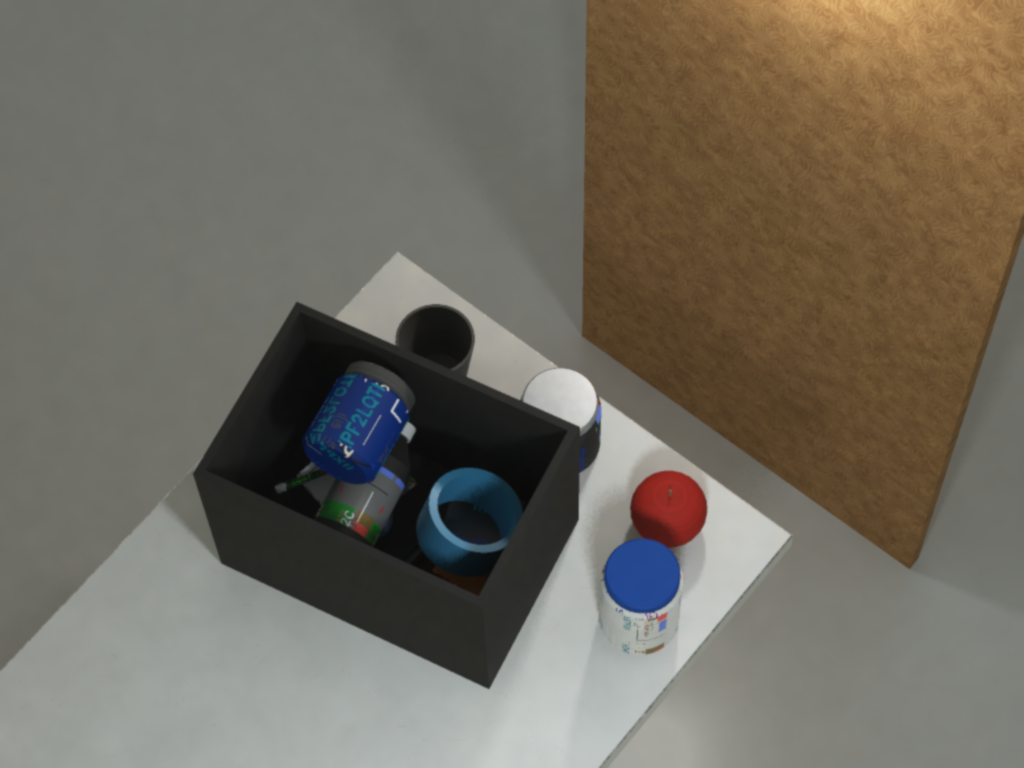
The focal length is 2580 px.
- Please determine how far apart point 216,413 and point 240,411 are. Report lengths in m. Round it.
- Roughly 1.1 m.
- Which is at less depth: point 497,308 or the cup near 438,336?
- The cup near 438,336, it seems.
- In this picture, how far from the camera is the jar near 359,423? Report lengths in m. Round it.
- Maybe 2.4 m.
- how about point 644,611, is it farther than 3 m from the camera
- No
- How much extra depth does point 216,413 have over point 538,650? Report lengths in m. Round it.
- Something like 0.9 m.
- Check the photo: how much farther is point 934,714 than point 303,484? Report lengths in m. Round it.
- About 0.7 m.
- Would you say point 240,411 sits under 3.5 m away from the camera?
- Yes
